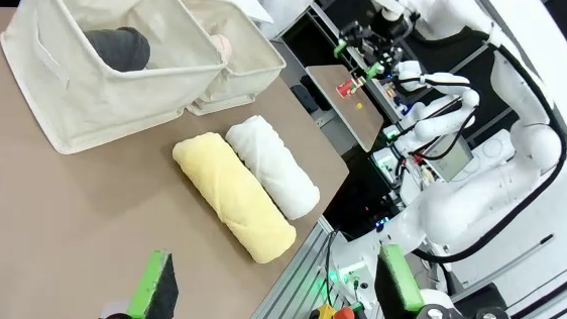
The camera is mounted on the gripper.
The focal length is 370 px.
### Find the true width of the yellow towel at x=229, y=188.
3.0 inches.

### The yellow towel at x=229, y=188 and the white towel at x=254, y=139: which of them is farther from the lens?
The white towel.

### So how far away from us is the dark grey towel at x=122, y=48 in this picture?
19.5 inches.

### how long the yellow towel at x=229, y=188 in real life
8.4 inches.

